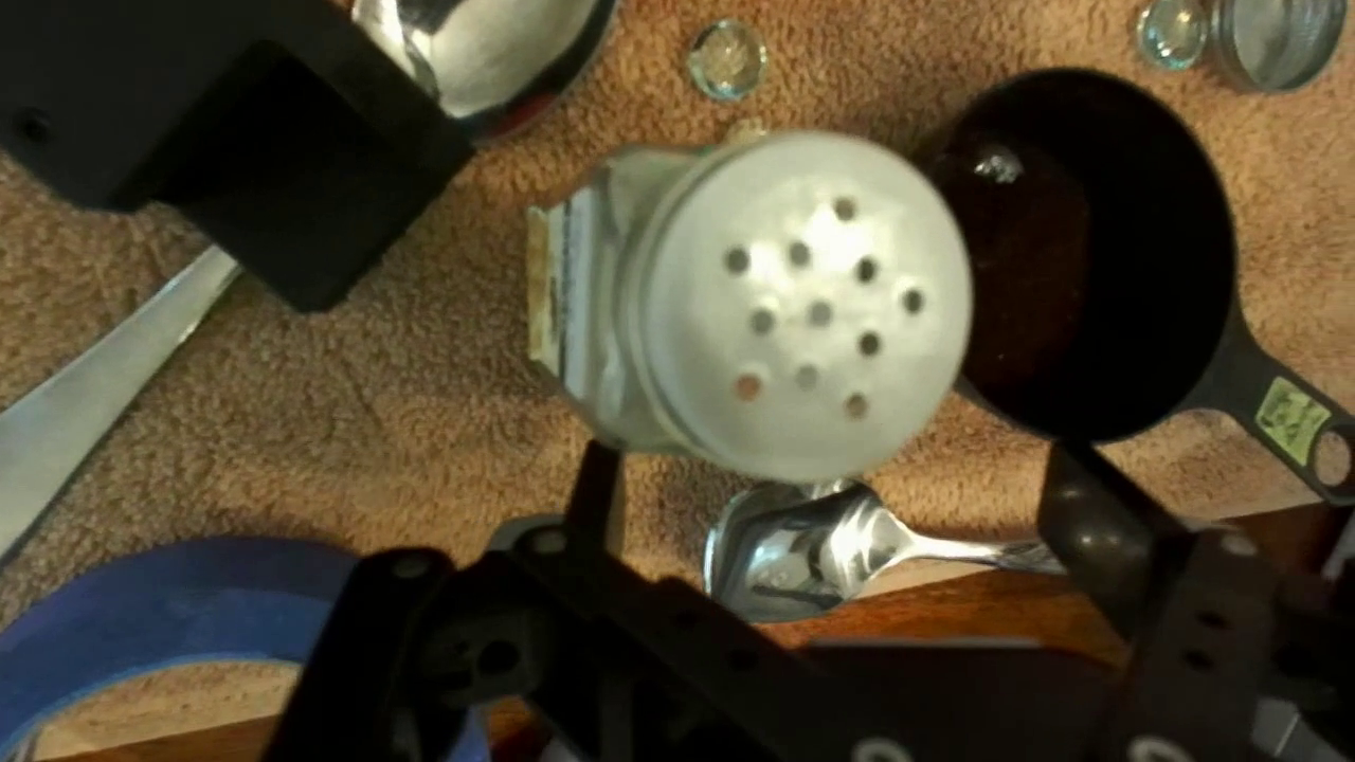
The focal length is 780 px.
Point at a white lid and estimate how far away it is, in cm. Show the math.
Position in the image: (801, 297)
Edges: (757, 475), (842, 136)
Span in pixels = √((842 − 757)² + (475 − 136)²) = 349 px
True span ≈ 3.9 cm
Distance = focal length × true span / span in pixels = 780 × 3.9 / 349 = 8.7 cm
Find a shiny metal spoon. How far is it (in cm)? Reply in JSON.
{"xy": [801, 543], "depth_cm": 18.7}
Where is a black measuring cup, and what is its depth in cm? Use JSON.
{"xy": [1113, 345], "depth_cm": 21.1}
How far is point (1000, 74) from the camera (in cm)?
20.3
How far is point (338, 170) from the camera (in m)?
0.143
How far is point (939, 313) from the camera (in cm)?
9.1
